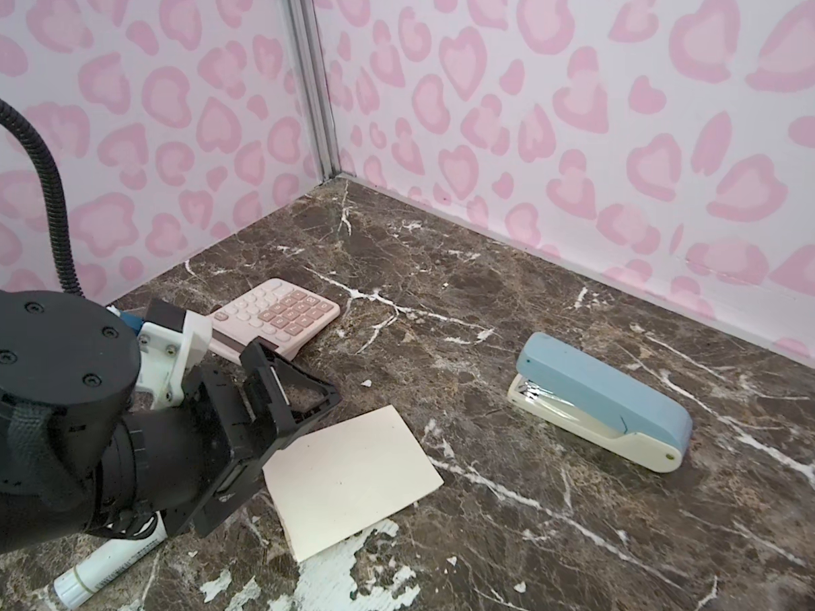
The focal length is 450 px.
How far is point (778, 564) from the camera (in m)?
0.33
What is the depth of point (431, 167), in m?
0.70
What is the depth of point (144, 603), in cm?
34.4
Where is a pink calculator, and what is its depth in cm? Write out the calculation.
Location: (282, 313)
Endpoints: (218, 355), (320, 296)
Size in pixels = sqrt((320 - 218)^2 + (355 - 296)^2) = 118 px
Physical size: about 13.8 cm
Distance from the camera = focal length * physical size / size in pixels = 450 * 13.8 / 118 = 52.6 cm
